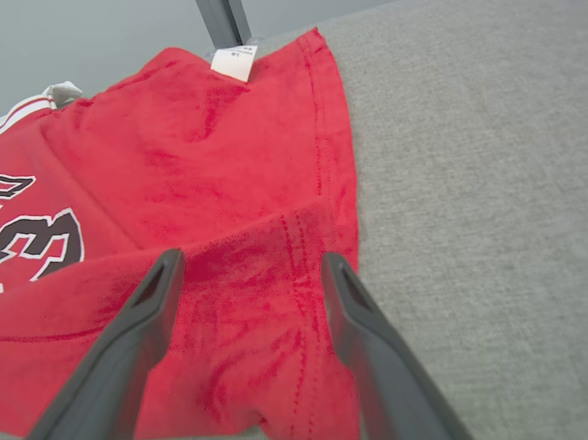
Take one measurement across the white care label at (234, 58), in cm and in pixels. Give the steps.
Real size ≈ 2.4 cm
Endpoints: (215, 53), (252, 64)
Apparent size = √((252 − 215)² + (64 − 53)²) = 39 px
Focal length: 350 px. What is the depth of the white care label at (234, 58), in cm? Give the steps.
Distance = focal length × real size / apparent size = 350 × 2.4 / 39 = 21.5 cm
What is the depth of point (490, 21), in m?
0.20
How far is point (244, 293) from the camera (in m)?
0.14
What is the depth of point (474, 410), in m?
0.10
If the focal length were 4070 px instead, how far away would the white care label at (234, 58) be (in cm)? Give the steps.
Distance = focal length × real size / apparent size = 4070 × 2.4 / 39 = 250.5 cm
